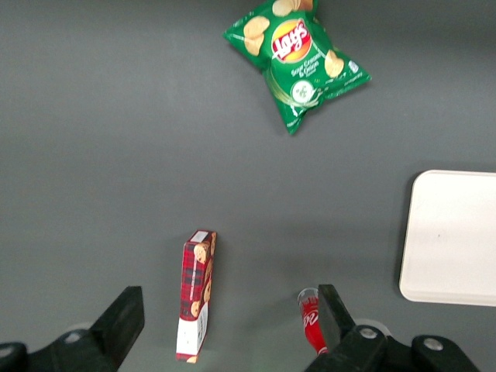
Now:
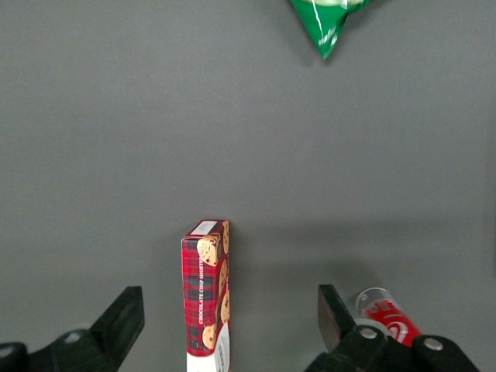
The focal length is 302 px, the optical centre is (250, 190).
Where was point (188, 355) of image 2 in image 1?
[180, 319]
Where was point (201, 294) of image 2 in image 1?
[193, 280]
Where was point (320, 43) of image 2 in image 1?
[288, 125]
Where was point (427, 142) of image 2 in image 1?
[355, 194]
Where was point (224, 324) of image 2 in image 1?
[205, 302]
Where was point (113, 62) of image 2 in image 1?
[148, 116]
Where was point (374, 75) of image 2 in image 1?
[324, 146]
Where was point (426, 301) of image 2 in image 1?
[345, 301]
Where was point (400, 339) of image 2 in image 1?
[314, 320]
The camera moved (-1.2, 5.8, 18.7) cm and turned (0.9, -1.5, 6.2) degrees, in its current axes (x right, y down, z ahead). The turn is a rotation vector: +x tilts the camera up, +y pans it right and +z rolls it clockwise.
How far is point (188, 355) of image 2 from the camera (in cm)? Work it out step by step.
Same point in image 1: (180, 319)
Lens distortion: small
Corrected for the turn = (180, 319) rotated by (-0.9, 1.5, -6.2) degrees = (202, 330)
Parallax in y = 330 - 355 = -25 px
Pixels from centre = 330 - 190 = 140 px
Depth = (focal length * move down - pixels from centre * move ahead) / parallax = (302 * 5.8 - 140 * 18.7) / (-25) = (1751.6 - 2618) / (-25) = -866.4 / (-25) = 34.7 cm
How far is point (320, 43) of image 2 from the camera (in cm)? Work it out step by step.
Same point in image 1: (288, 125)
Lens distortion: small
Corrected for the turn = (288, 125) rotated by (-0.9, 1.5, -6.2) degrees = (289, 126)
Parallax in y = 126 - 43 = 83 px
Pixels from centre = 126 - 190 = -64 px
Depth = (focal length * move down - pixels from centre * move ahead) / parallax = (302 * 5.8 - (-64) * 18.7) / 83 = (1751.6 - (-1196.8)) / 83 = 2948.4 / 83 = 35.5 cm
